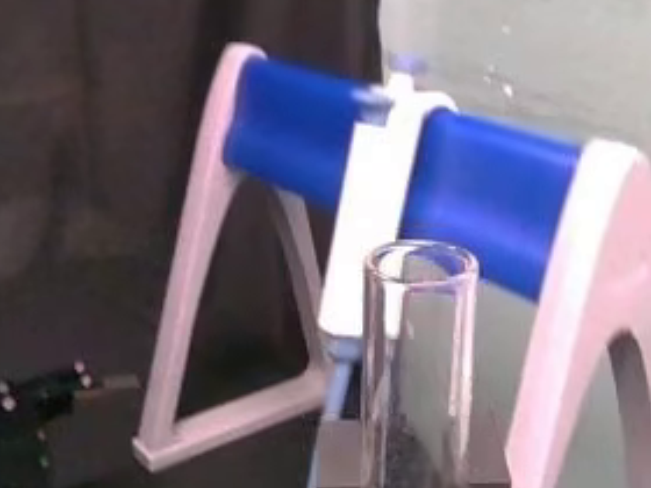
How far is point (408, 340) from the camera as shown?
13.6 centimetres

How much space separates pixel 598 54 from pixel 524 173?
0.46 meters

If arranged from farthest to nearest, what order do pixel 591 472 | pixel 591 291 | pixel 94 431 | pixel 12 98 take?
pixel 591 472
pixel 12 98
pixel 94 431
pixel 591 291

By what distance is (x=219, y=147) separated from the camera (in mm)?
575

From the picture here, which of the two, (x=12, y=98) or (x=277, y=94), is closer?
(x=277, y=94)

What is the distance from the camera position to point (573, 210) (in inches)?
14.50

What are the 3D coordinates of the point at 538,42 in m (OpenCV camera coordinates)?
(0.201, -0.191, 0.850)

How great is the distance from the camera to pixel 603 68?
2.641 feet

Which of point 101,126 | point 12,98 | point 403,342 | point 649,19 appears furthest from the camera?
point 101,126

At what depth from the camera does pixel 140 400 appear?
697 millimetres

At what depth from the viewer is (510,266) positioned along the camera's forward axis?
404mm

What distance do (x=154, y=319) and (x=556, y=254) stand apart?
521 mm

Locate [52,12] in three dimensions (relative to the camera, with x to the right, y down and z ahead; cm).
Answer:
(-25.0, -21.2, 82.3)

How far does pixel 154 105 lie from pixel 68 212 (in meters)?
0.14

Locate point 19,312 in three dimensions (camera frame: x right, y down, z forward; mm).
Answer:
(-272, 60, 826)

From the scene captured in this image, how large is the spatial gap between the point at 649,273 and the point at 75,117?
2.065 ft

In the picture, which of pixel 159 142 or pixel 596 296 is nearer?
pixel 596 296

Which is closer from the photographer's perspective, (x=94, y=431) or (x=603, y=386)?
(x=94, y=431)

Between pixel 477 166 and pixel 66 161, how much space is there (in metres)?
0.58

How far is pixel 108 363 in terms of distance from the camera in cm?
75.3

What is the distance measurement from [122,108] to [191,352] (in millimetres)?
269

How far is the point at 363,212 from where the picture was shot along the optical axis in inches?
17.00

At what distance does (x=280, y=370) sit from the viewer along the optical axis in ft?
2.46
